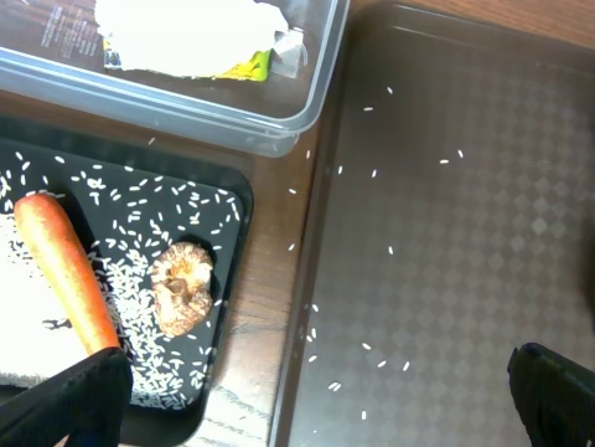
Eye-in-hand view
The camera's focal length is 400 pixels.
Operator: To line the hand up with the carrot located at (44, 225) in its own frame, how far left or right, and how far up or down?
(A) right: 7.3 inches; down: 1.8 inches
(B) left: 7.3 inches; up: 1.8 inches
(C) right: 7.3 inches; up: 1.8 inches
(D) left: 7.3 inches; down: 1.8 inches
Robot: D
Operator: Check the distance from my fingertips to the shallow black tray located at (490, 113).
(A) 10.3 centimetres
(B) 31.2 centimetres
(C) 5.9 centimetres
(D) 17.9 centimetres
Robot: B
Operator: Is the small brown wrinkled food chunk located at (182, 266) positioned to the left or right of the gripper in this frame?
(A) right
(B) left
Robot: B
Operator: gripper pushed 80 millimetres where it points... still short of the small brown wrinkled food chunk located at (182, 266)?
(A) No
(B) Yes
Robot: B
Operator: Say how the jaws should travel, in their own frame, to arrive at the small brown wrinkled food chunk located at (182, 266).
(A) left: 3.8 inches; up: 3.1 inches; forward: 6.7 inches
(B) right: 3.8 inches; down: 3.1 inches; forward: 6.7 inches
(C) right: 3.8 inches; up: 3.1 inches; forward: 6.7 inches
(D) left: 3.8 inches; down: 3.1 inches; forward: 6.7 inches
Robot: D
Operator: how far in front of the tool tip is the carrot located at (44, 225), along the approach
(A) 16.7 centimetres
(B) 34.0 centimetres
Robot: A
